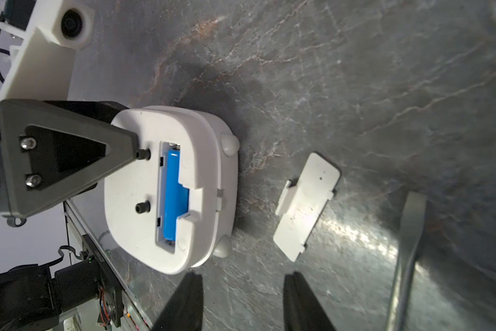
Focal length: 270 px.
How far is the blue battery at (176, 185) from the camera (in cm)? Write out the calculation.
Real span ≈ 5.0 cm
Endpoints: (173, 241), (179, 150)
Apparent span = √((179 - 173)² + (241 - 150)²) = 91 px
Depth = focal length · real span / apparent span = 270 · 5.0 / 91 = 14.8 cm
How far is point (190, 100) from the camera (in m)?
0.204
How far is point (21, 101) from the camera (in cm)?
15.3
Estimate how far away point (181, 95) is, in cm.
21.3
